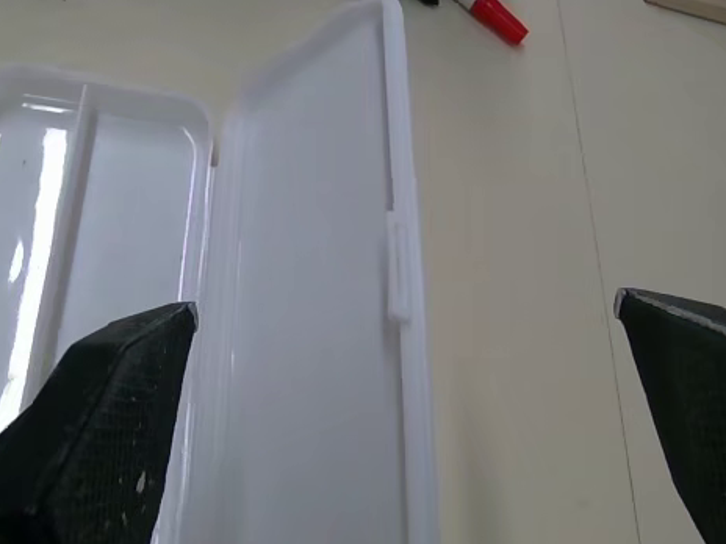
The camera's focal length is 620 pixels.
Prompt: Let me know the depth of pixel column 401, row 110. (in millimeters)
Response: 158

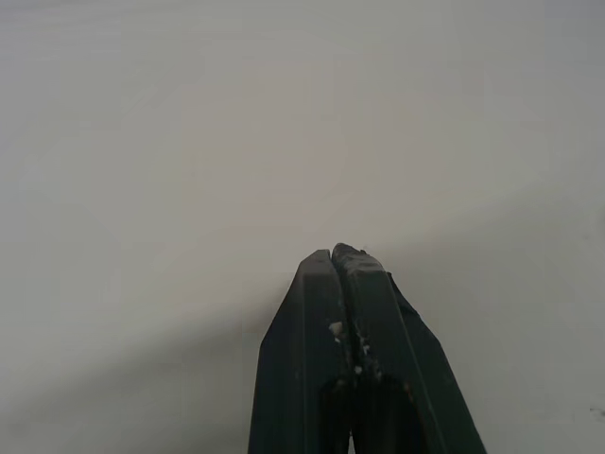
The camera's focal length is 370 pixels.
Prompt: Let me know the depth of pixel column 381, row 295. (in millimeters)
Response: 67

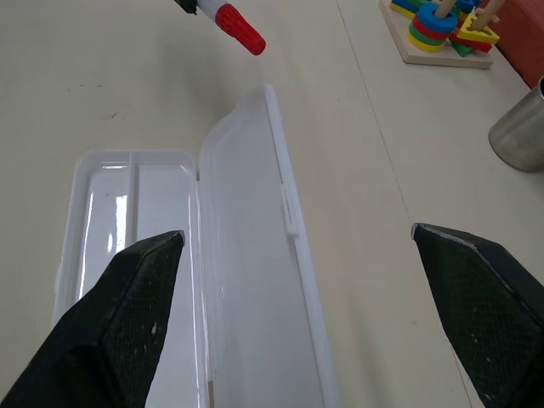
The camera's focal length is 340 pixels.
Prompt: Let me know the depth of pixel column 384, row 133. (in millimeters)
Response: 389

